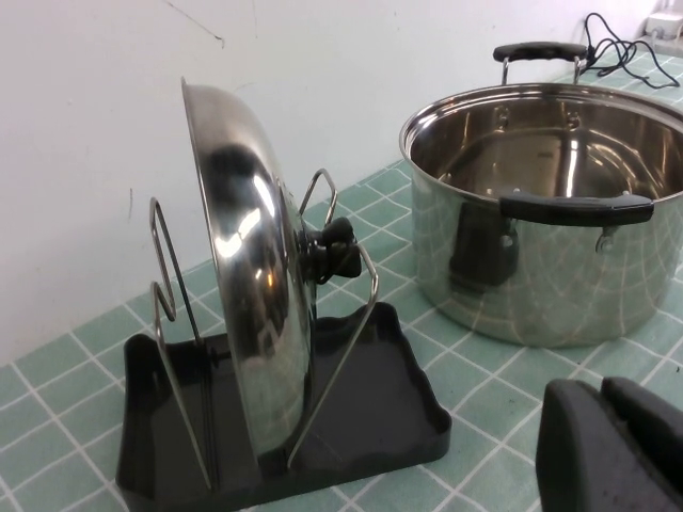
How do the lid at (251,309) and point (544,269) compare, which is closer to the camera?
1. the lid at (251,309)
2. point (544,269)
1
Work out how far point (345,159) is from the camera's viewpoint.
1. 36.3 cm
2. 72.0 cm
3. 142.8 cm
2
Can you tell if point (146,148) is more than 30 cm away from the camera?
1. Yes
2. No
1
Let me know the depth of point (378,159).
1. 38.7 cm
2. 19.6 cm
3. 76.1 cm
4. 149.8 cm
3
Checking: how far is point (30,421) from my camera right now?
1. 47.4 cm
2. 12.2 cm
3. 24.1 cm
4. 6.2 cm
1
